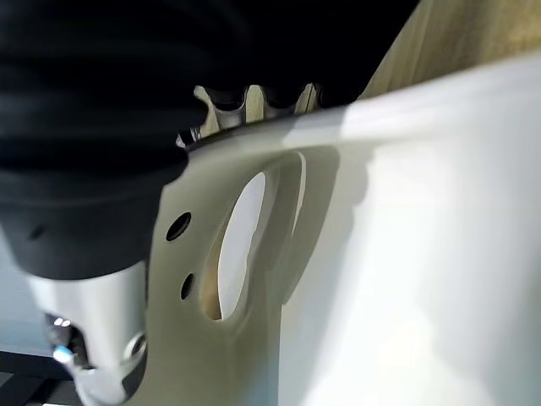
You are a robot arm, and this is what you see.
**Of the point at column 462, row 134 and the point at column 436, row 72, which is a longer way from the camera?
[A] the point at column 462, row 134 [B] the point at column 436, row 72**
[B]

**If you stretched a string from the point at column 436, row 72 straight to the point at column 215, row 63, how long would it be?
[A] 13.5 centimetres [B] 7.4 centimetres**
[A]

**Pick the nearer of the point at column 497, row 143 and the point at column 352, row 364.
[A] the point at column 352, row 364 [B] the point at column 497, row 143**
[B]

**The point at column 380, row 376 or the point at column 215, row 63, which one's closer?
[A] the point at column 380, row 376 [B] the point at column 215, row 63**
[B]

